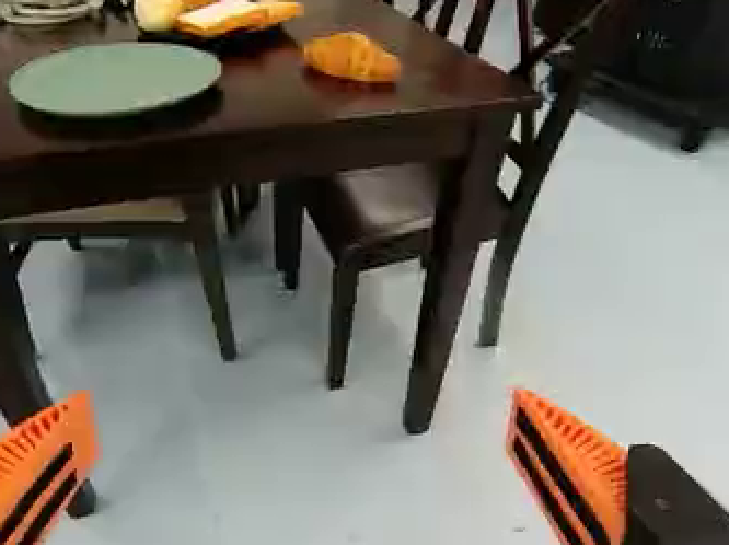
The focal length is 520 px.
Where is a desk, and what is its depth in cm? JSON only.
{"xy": [259, 99], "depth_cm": 63.2}
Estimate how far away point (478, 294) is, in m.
1.38
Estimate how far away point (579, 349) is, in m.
1.26
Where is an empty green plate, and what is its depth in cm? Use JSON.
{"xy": [114, 82], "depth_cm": 65.3}
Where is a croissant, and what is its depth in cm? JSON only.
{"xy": [353, 55], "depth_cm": 67.1}
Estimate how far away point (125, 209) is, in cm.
95.3
